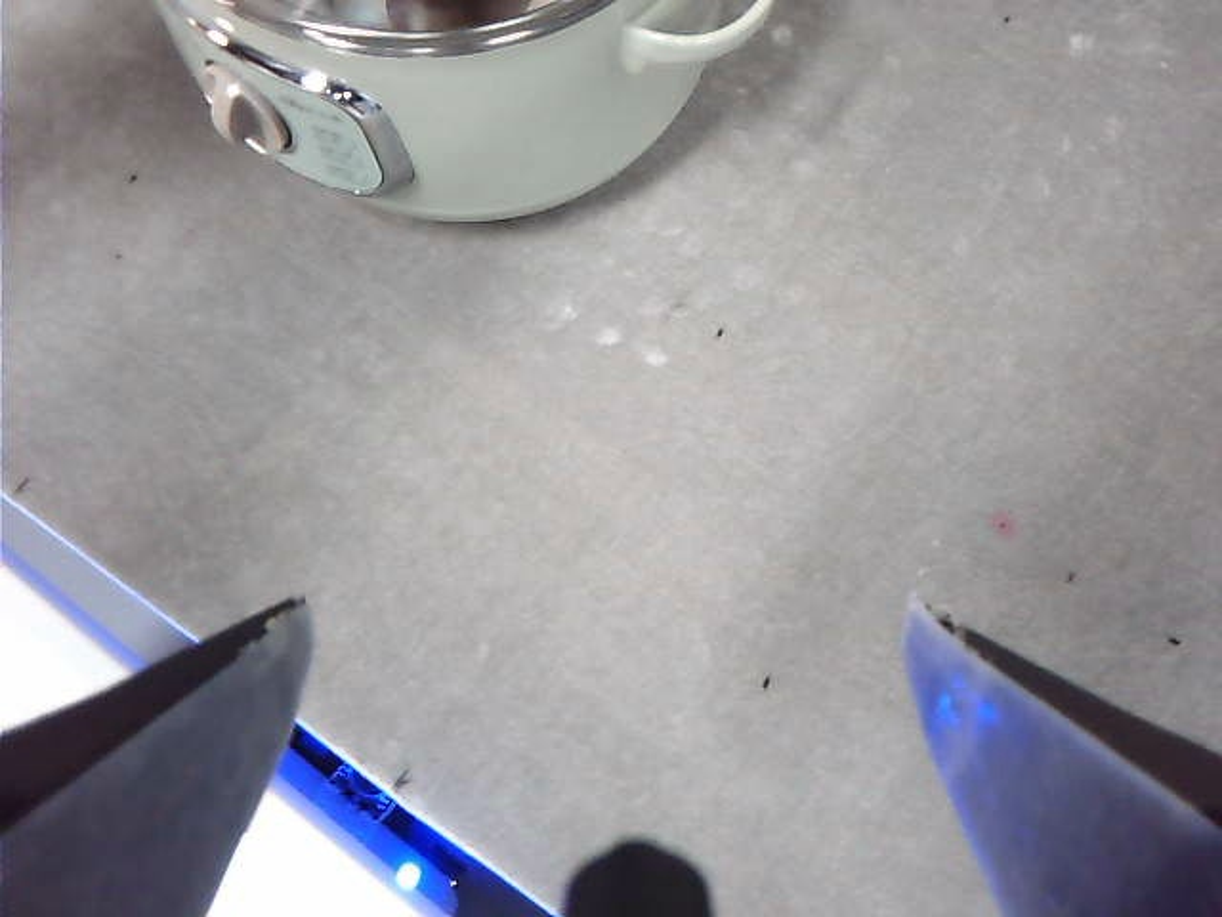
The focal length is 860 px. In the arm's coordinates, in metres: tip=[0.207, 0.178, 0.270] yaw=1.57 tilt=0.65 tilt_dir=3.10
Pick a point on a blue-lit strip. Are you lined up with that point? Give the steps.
Blue-lit strip: pixel (365, 805)
Going straight down, the gripper lands at: (599, 676)
Gap right in the image ≈ -0.020 m
Gap up in the image ≈ -0.019 m
Image right, in the arm's axes = (cos(yaw), sin(yaw)) = (cos(1.57), sin(1.57)) = (0.001, 1.000)
Image up, in the arm's axes = (-sin(yaw), cos(yaw)) = (-1.000, 0.001)
Move = gap right × image right + gap up × image up = -0.020 × (0.001, 1.000) + (-0.019) × (-1.000, 0.001) = (0.019, -0.020) m
Target = tip + move = (0.207, 0.178) + (0.019, -0.020) = (0.226, 0.158) m
Distance to move = √(0.019² + (-0.020)²) = 0.028 m
Lined up (within 0.02 m)? 0.028 ≥ 0.02, so no
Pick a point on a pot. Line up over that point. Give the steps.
Pot: pixel (499, 134)
Going straight down, the gripper lands at: (599, 676)
Gap right in the image ≈ -0.046 m
Gap up in the image ≈ 0.209 m
Image right, in the arm's axes = (cos(yaw), sin(yaw)) = (cos(1.57), sin(1.57)) = (0.001, 1.000)
Image up, in the arm's axes = (-sin(yaw), cos(yaw)) = (-1.000, 0.001)
Move = gap right × image right + gap up × image up = -0.046 × (0.001, 1.000) + 0.209 × (-1.000, 0.001) = (-0.209, -0.046) m
Target = tip + move = (0.207, 0.178) + (-0.209, -0.046) = (-0.002, 0.132) m
Distance to move = √((-0.209)² + (-0.046)²) = 0.214 m
Already lined up (within 0.02 m)? 0.214 ≥ 0.02, so no
